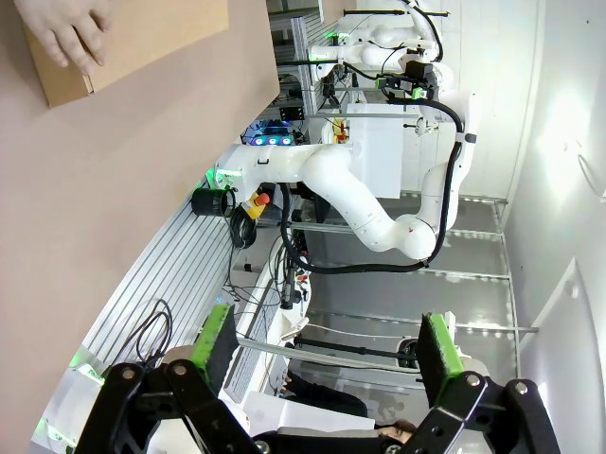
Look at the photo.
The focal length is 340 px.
Question: From where this photo was taken, how far away is the box at (133,39)?
Answer: 1.2 ft.

Question: Who is nearer to the camera, the spot at pixel (540,332) or the spot at pixel (528,291)?
Answer: The spot at pixel (540,332) is closer to the camera.

Question: distance camera the spot at pixel (471,18)
Answer: Its depth is about 9.4 ft.

Question: Let me know the depth of the spot at pixel (579,207).
Answer: About 7.2 ft from the camera.

Question: Tell me the distance from the camera to the spot at pixel (103,22).
Answer: Approximately 0.9 ft.

Question: Quick sanity check: the spot at pixel (203,308) more than 8 ft out from the camera? Answer yes or no.
Answer: no

Question: Distance of the spot at pixel (359,212) from the lens?
Answer: Looks like 3.1 ft.

